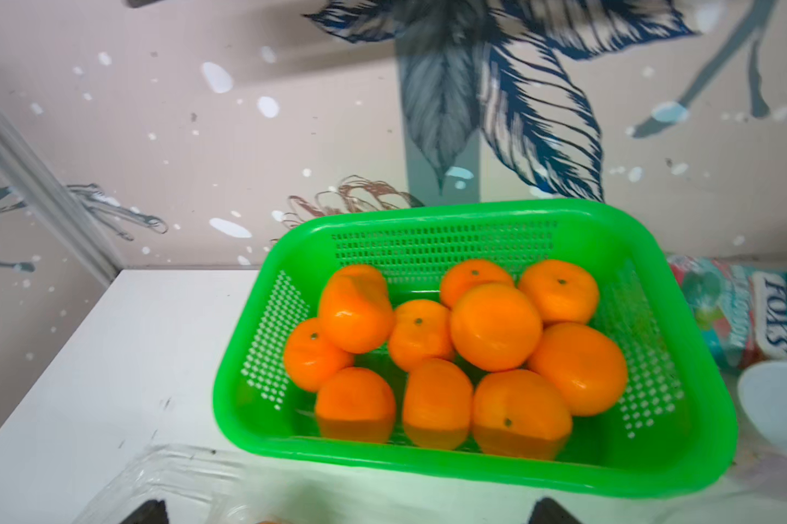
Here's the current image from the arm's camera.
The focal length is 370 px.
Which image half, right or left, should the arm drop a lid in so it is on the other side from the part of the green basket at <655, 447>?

left

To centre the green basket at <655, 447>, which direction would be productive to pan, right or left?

right

